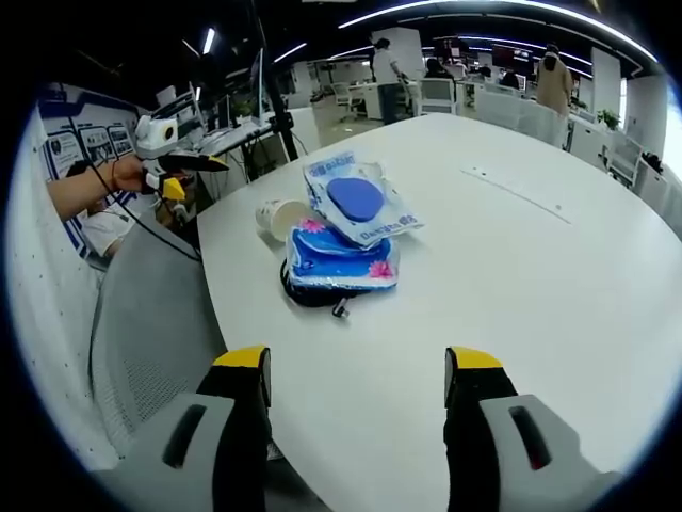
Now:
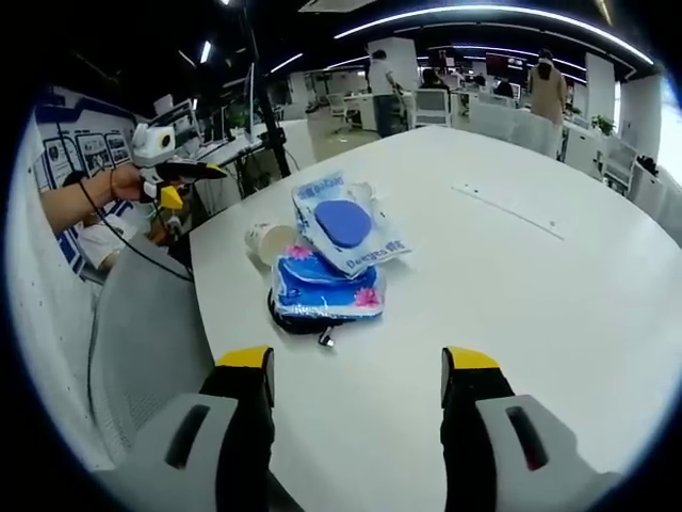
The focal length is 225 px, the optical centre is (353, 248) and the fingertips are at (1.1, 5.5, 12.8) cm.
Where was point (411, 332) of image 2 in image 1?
[425, 304]
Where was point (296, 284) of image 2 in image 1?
[310, 255]
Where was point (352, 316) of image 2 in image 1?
[366, 287]
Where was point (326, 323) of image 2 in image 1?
[341, 294]
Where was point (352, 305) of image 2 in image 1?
[366, 277]
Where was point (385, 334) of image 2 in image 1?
[398, 307]
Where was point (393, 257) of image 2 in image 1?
[406, 230]
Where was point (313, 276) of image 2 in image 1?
[327, 247]
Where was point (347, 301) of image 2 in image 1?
[362, 272]
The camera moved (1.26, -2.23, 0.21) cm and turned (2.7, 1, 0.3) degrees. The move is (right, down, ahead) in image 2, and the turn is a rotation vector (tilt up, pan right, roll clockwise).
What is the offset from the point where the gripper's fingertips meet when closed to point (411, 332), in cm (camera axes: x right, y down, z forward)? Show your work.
Match in image 1: (425, 304)
Lens distortion: too large to triangulate
Depth by eye ≈ 24.7 cm
Right of the camera ≈ 6.9 cm
Down from the camera ≈ 9.9 cm
From the fingertips = (right, down, depth) − fingertips = (6.9, 9.9, 24.7) − (1.1, 5.5, 12.8) = (5.8, 4.4, 11.9) cm
Between the fingers? no
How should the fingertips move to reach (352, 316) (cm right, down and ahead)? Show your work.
Match in image 1: (366, 287)
Lens distortion: too large to triangulate
Depth by eye ≈ 25.8 cm
Right of the camera ≈ -0.1 cm
Down from the camera ≈ 8.0 cm
From the fingertips = (right, down, depth) − fingertips = (-0.1, 8.0, 25.8) − (1.1, 5.5, 12.8) = (-1.2, 2.5, 13.0) cm
Between the fingers? no
